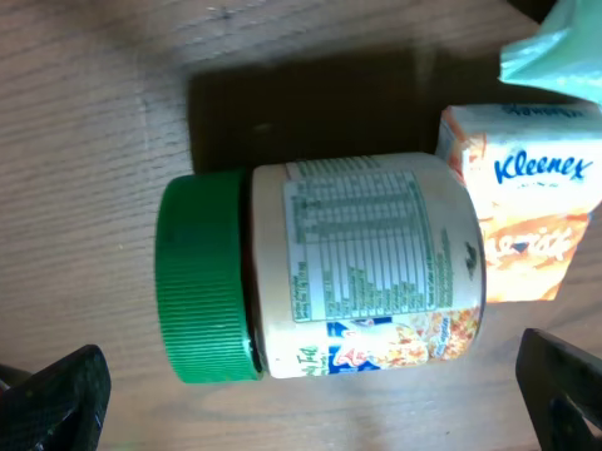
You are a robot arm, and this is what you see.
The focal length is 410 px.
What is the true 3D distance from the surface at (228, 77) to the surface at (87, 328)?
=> 0.143 m
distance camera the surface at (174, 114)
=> 0.133 m
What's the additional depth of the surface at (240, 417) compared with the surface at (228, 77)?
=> 0.130 m
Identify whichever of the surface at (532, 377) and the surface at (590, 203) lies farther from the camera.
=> The surface at (590, 203)
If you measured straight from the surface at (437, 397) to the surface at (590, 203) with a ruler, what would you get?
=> 0.178 m
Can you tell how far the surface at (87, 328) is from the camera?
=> 0.196 m
